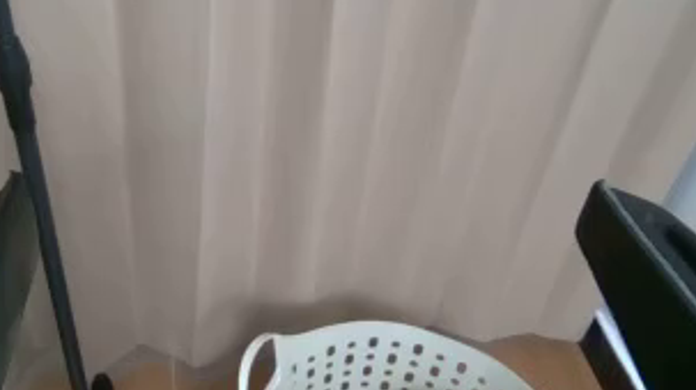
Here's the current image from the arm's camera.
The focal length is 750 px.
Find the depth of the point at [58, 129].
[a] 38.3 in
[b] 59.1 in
a
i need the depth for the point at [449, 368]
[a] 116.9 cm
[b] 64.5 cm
a
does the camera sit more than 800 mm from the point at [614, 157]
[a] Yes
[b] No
a
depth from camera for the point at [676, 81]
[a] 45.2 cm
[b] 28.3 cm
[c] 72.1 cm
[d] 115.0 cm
d
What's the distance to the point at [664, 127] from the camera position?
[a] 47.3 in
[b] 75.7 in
a
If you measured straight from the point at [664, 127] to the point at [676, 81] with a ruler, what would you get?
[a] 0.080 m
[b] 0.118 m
a
